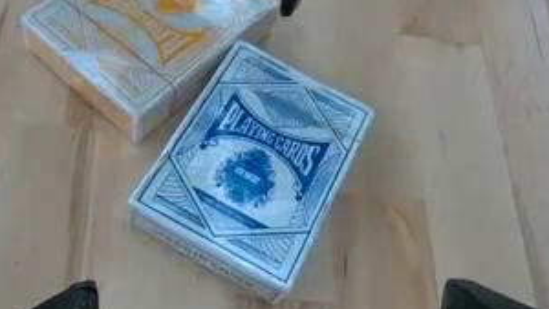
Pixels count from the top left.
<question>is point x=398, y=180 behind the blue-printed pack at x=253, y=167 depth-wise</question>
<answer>yes</answer>
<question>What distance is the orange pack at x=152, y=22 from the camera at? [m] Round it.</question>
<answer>around 0.25 meters</answer>
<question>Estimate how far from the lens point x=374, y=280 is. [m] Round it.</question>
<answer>around 0.24 meters</answer>
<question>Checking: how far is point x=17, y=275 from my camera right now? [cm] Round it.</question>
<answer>around 20 centimeters</answer>
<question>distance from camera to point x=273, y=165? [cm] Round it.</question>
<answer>around 23 centimeters</answer>
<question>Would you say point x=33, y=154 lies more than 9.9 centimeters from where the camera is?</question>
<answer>yes</answer>
